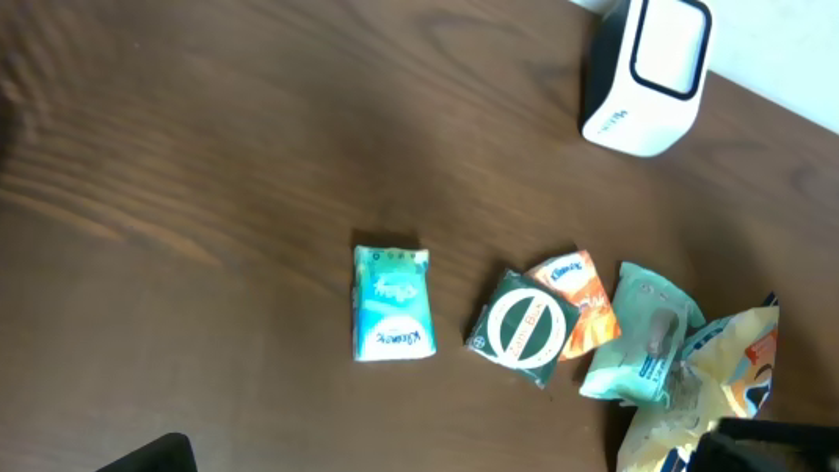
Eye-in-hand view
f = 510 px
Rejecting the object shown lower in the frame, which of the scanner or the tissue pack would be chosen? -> the scanner
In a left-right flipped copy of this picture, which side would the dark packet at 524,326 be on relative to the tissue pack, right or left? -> left
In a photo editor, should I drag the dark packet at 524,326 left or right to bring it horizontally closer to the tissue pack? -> left
